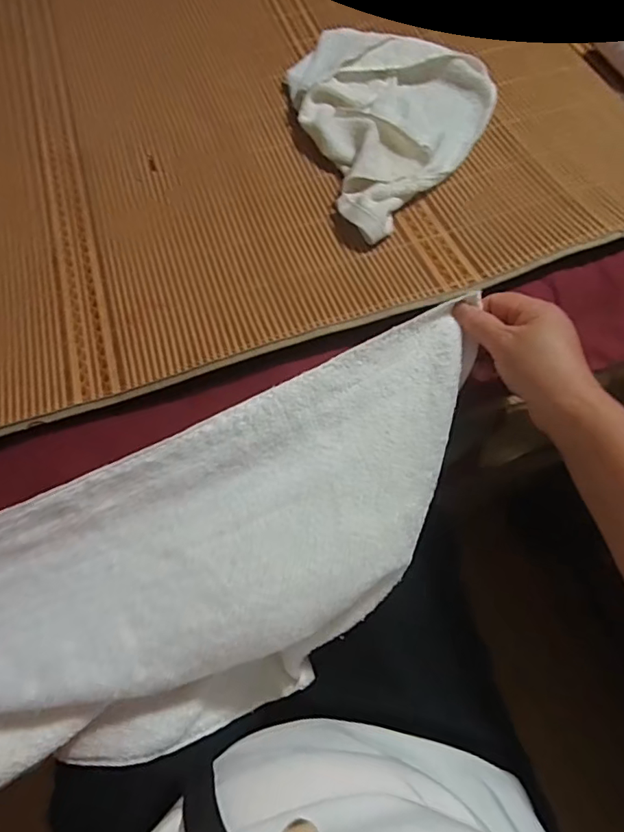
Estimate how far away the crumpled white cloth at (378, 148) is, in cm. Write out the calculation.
Edge pixels: (338, 213), (487, 67)
Real size: about 24.2 cm
Size in the image = sqrt((487 - 338)^2 + (213 - 67)^2) = 209 px
Focal length: about 520 px
Distance = focal length * real size / size in the image = 520 * 24.2 / 209 = 60.2 cm
